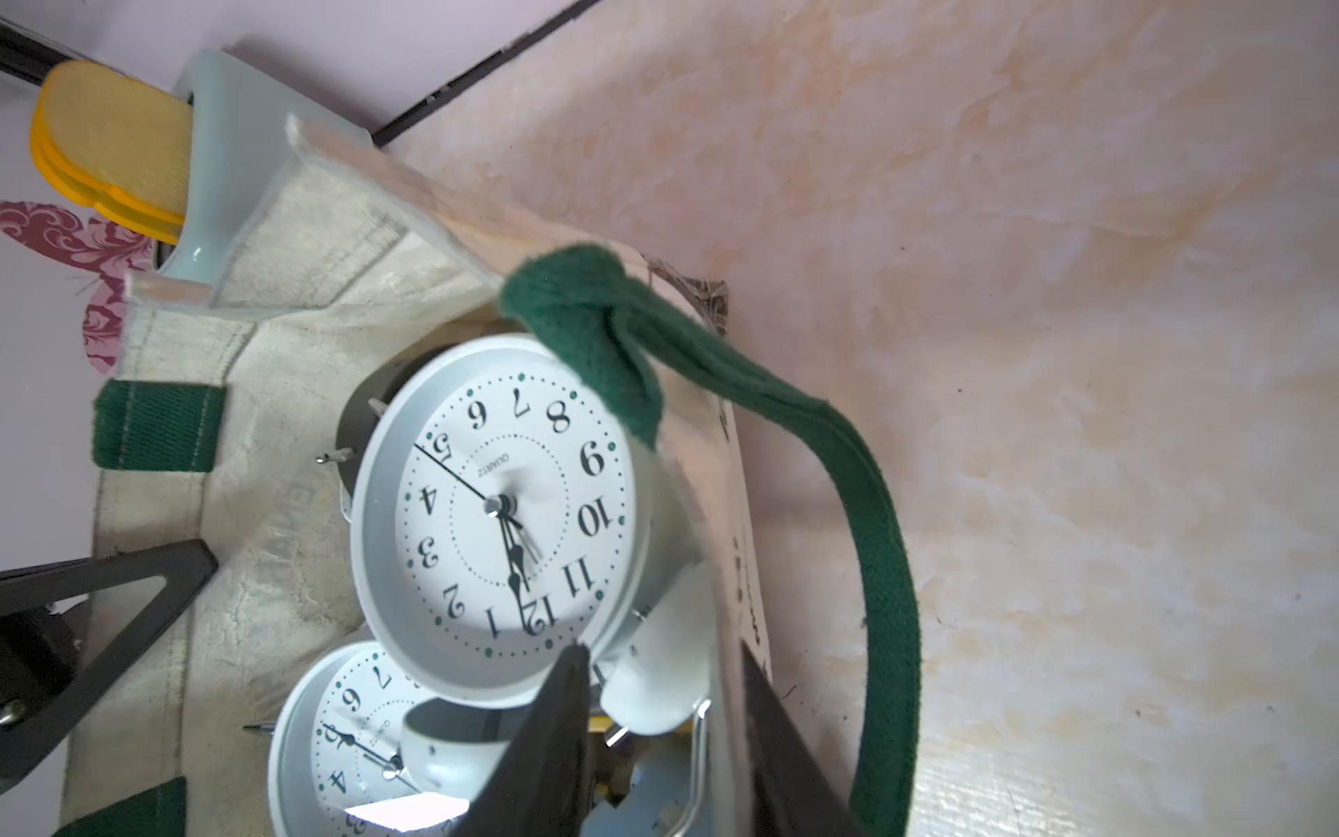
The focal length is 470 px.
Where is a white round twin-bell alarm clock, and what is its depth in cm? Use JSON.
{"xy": [523, 542], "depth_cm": 14.6}
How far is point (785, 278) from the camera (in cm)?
28.6
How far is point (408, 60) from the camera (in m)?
0.501
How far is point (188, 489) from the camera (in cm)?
20.4
